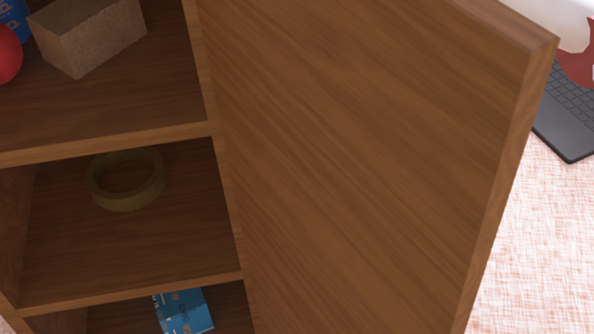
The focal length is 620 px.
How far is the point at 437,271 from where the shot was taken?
31.5cm

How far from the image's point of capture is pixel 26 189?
0.762m

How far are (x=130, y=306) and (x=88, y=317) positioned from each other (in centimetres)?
6.3

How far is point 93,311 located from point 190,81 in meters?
0.522

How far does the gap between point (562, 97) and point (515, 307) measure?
47.0 centimetres

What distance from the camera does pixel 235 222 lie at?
0.625m

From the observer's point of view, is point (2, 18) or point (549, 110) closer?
point (2, 18)

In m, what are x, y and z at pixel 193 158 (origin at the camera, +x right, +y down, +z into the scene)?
(-0.133, -0.011, 0.807)

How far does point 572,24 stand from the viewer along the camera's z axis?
0.704 meters

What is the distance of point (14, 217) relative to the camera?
28.06 inches

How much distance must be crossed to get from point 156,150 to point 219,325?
284 millimetres

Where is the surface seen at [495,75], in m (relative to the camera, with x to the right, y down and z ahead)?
(0.068, -0.031, 0.212)

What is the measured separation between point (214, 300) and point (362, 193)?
2.079ft

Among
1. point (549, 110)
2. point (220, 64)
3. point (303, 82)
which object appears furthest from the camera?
point (549, 110)

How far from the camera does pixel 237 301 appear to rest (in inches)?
36.56

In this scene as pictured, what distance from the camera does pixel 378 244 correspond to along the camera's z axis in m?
0.362

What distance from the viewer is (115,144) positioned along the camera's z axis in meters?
0.520

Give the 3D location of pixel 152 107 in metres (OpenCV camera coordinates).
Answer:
(-0.123, -0.050, 0.531)

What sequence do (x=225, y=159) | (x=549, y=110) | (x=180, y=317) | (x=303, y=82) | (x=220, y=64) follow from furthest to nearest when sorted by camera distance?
(x=549, y=110) > (x=180, y=317) > (x=225, y=159) > (x=220, y=64) > (x=303, y=82)

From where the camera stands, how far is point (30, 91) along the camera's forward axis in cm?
55.3

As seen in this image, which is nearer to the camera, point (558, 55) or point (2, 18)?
point (2, 18)

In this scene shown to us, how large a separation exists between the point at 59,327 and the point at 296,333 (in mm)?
342
